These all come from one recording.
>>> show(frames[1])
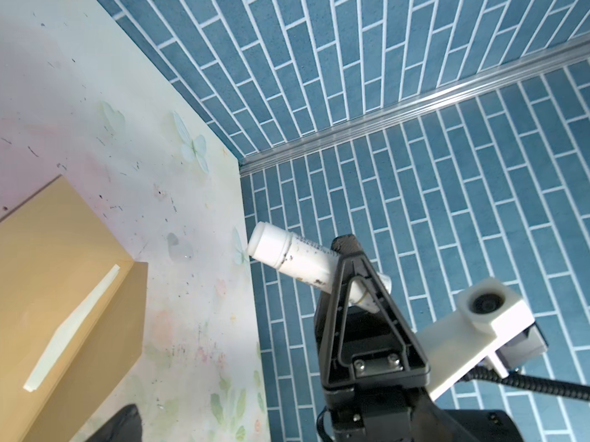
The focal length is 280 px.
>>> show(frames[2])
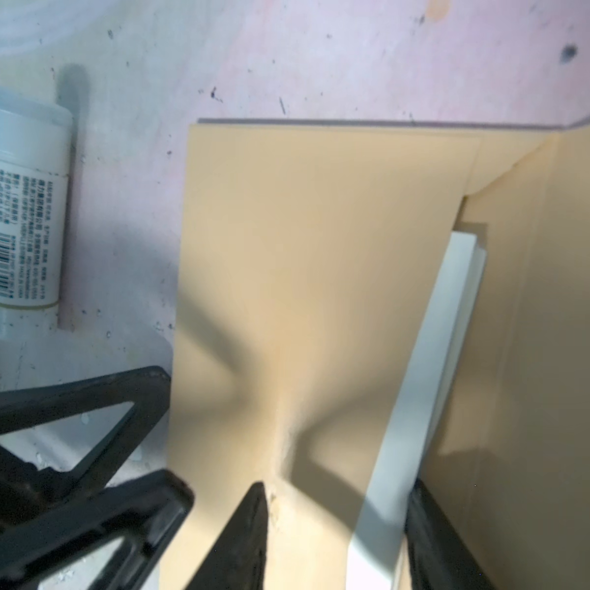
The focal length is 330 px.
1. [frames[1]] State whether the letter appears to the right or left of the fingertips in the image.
left
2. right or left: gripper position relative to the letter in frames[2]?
left
